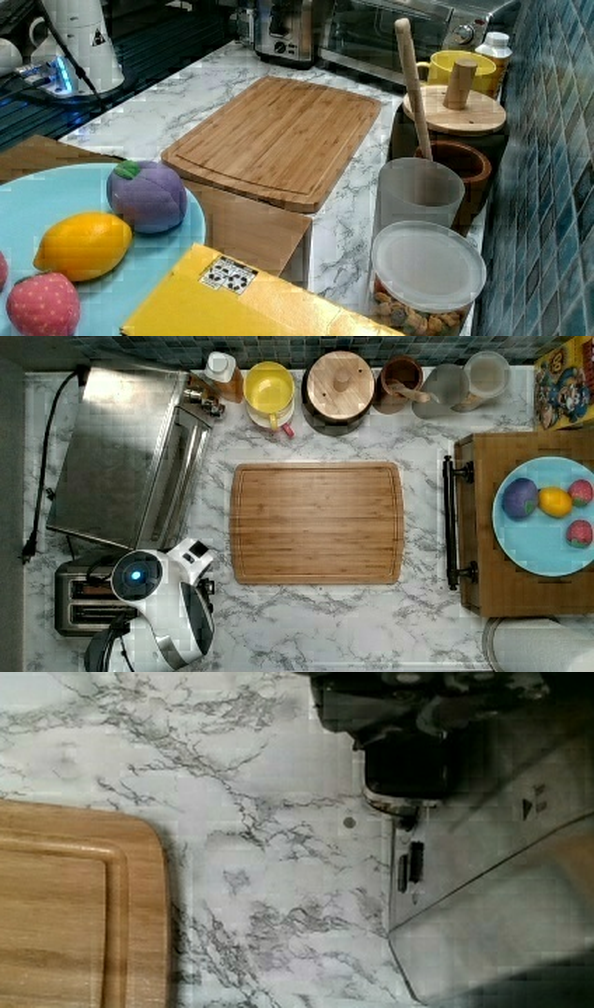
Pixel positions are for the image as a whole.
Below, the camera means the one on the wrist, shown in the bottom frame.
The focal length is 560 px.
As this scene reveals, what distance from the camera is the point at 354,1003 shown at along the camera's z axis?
0.839ft

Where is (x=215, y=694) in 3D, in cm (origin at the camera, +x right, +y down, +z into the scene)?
(-4.4, -7.9, 30.3)

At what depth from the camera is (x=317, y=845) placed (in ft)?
0.919

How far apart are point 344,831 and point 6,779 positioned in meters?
0.170

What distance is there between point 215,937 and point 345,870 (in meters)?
0.071

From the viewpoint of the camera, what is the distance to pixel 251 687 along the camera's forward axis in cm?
30.7

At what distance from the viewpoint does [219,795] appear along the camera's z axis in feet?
0.931

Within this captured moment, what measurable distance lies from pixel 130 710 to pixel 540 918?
0.230 meters

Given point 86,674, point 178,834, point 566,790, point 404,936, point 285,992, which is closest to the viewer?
point 566,790

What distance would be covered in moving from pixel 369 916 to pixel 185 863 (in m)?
0.092

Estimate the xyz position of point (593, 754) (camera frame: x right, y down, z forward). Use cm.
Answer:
(6.3, -1.8, 12.1)

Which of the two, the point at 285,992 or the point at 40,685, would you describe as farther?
the point at 40,685

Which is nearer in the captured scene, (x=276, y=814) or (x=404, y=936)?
(x=404, y=936)

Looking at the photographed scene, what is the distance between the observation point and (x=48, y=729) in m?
0.286

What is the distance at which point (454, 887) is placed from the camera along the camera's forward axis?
0.580ft

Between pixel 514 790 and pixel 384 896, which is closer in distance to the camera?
pixel 514 790

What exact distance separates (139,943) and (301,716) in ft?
0.482

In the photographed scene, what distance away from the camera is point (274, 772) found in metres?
0.291

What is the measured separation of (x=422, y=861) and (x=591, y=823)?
9.1 centimetres

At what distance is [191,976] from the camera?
0.253m

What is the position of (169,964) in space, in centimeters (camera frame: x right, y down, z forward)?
(-5.5, 5.4, 24.0)

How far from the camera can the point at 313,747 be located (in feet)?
0.979

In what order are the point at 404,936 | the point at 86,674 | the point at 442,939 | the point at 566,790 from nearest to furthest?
the point at 566,790, the point at 442,939, the point at 404,936, the point at 86,674
